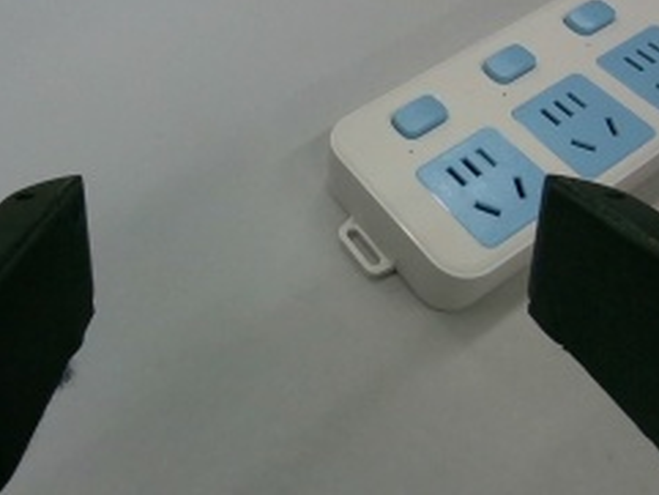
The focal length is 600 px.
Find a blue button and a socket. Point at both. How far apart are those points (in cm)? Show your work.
Blue button: pixel (419, 116), depth ≈ 20.4 cm
Socket: pixel (586, 127), depth ≈ 19.8 cm
Offset in the image plane ≈ 5.5 cm
Depth offset = 20.4 - 19.8 = 0.6 cm
Distance = sqrt(offset in the image plane^2 + depth offset^2) = sqrt(5.5^2 + 0.6^2) = 5.5 cm
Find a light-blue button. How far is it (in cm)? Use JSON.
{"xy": [592, 15], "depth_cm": 22.4}
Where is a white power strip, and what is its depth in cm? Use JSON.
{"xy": [600, 83], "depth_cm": 20.8}
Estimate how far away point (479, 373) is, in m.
0.182
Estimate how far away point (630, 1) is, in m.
0.230
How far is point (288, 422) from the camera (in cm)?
17.6
